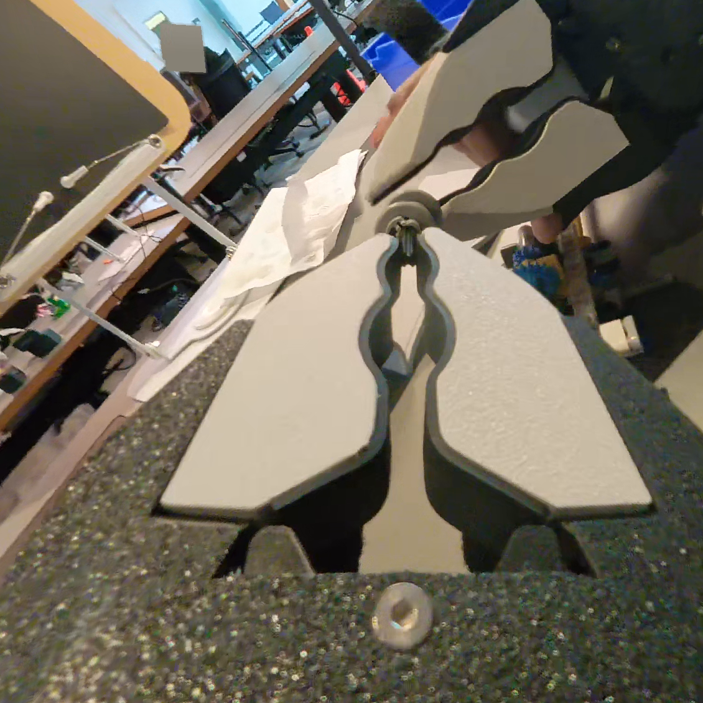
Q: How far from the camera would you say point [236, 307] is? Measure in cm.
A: Around 52 cm.
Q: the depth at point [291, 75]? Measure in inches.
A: Close to 82 in.
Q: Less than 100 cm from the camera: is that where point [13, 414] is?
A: no
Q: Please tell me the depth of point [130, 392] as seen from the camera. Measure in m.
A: The camera is 0.57 m from point [130, 392].
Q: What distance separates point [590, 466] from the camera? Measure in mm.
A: Looks like 68 mm.
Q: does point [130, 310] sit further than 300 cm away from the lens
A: no
